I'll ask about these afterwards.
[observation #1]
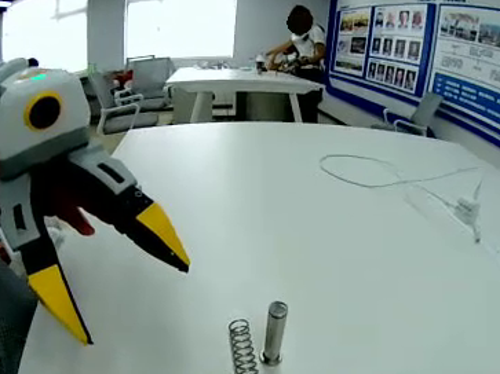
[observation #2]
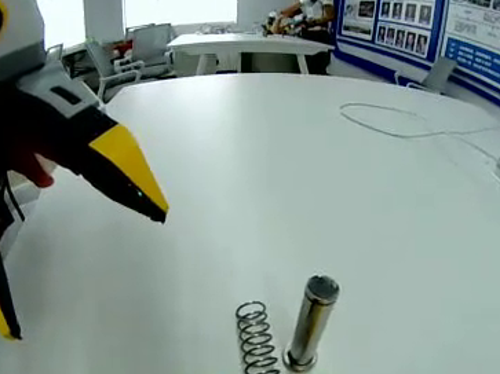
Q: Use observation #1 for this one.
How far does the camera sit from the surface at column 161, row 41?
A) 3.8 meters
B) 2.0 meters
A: A
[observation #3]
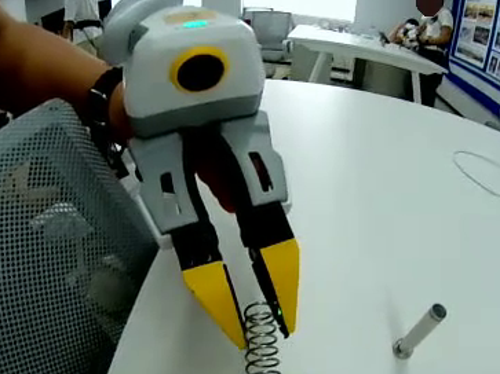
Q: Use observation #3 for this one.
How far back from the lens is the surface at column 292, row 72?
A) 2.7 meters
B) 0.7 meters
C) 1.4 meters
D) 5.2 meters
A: A
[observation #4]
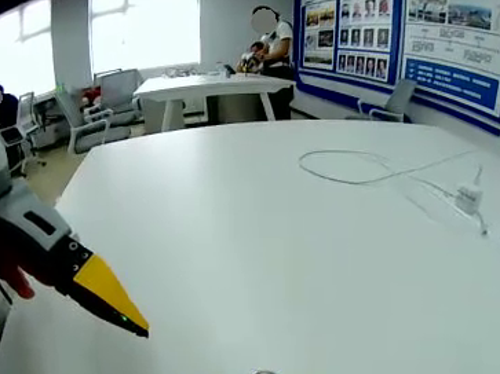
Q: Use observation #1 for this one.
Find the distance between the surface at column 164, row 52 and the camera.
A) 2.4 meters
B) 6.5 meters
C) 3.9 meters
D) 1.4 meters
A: C
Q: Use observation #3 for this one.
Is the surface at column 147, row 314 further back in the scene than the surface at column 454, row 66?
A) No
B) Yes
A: A
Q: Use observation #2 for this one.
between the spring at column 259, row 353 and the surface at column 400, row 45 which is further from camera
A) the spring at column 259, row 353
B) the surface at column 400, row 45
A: B
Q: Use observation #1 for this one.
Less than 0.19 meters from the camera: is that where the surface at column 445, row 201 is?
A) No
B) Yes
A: A
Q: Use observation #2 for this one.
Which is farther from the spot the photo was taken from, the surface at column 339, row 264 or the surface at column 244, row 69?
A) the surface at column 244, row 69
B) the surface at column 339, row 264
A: A
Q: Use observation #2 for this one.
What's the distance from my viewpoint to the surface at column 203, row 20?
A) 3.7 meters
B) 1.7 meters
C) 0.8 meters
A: A
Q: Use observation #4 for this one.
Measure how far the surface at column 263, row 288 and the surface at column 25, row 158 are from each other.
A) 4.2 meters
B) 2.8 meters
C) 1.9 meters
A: A
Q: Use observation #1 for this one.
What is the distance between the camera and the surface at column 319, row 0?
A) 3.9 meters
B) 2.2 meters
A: A
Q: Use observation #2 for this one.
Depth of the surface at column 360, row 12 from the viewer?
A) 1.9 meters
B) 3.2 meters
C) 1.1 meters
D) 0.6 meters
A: B
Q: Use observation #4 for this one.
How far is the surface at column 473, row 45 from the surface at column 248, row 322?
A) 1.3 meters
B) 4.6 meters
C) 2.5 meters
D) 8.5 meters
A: C
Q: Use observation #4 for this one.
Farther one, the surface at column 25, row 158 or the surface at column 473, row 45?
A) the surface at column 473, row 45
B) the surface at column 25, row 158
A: B
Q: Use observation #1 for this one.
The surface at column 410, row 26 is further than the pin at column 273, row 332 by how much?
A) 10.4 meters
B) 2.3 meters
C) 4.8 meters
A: B
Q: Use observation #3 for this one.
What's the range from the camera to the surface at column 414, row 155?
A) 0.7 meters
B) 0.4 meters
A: B
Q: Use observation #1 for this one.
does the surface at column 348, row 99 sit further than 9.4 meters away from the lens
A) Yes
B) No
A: B
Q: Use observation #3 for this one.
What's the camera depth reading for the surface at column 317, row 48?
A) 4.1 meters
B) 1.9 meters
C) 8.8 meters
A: B
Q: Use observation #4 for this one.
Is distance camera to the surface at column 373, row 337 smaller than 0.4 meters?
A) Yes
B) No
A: A
